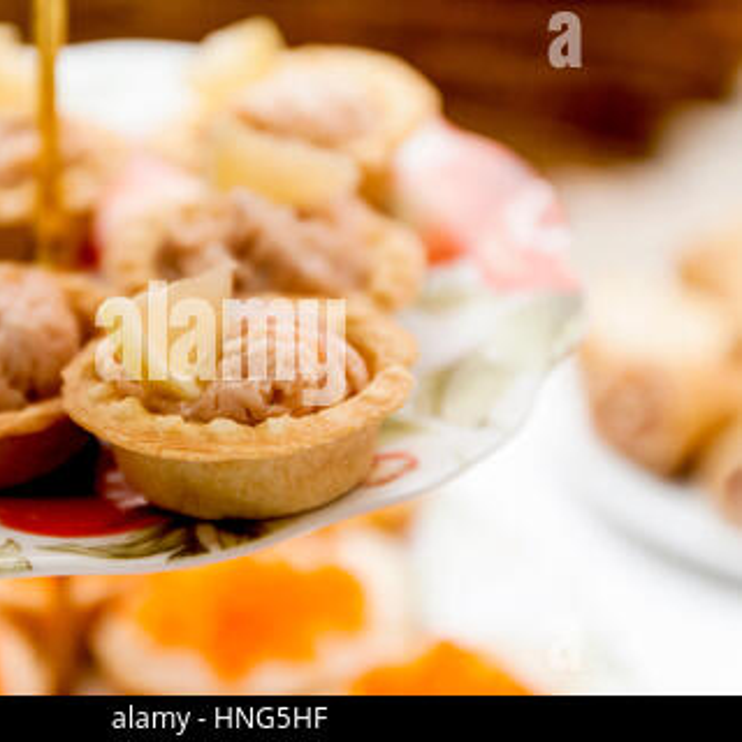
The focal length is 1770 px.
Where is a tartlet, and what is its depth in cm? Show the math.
Pixel: (244, 446)
Edge pixels: (77, 423), (402, 404)
Size in the image = sqrt((402 - 77)**2 + (423 - 404)**2) = 326 px
Actual size ~ 4.6 cm
Distance from the camera = focal length * actual size / size in the image = 1770 * 4.6 / 326 = 25.0 cm
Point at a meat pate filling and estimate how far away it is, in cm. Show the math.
Pixel: (263, 372)
Edge pixels: (121, 393), (360, 355)
Size in the image = sqrt((360 - 121)**2 + (393 - 355)**2) = 242 px
Actual size ~ 3.4 cm
Distance from the camera = focal length * actual size / size in the image = 1770 * 3.4 / 242 = 24.9 cm
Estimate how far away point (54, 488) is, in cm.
26.8
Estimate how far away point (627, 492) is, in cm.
37.6
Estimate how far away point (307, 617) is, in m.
0.330
